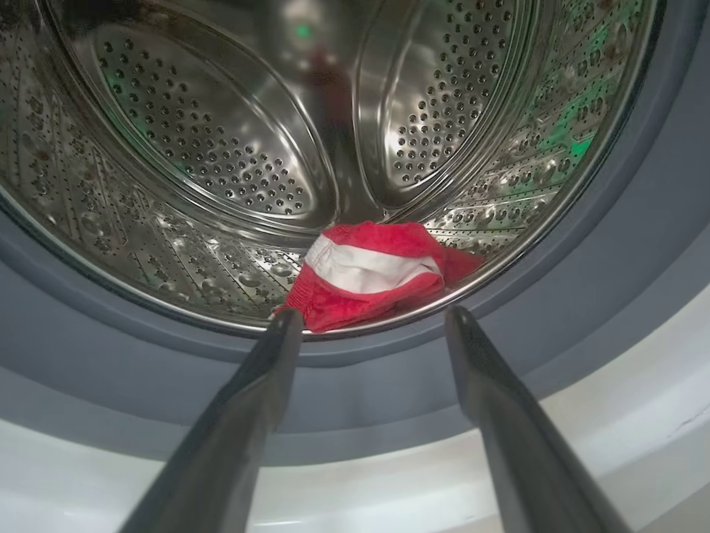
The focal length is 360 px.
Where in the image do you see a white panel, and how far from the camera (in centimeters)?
(372, 277), 23.5 centimeters

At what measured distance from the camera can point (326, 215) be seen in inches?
20.39

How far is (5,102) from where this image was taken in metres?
0.327

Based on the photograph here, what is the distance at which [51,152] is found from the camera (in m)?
0.357

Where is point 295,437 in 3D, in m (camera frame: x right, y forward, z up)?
(-0.031, 0.189, -0.092)

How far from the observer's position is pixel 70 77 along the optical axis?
398 mm

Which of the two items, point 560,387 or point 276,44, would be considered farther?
point 276,44

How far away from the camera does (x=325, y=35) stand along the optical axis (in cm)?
40.8

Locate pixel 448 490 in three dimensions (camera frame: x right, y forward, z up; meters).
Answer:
(0.066, 0.238, -0.156)

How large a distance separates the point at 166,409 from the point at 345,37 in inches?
16.02

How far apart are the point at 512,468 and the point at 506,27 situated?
0.491m

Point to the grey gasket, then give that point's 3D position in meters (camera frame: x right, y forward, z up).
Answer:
(120, 369), at (-0.115, 0.179, -0.051)

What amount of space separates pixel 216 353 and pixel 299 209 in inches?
12.46

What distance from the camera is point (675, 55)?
0.456 feet

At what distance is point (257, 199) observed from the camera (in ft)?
1.632

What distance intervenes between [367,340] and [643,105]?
195 mm

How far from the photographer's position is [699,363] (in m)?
0.180
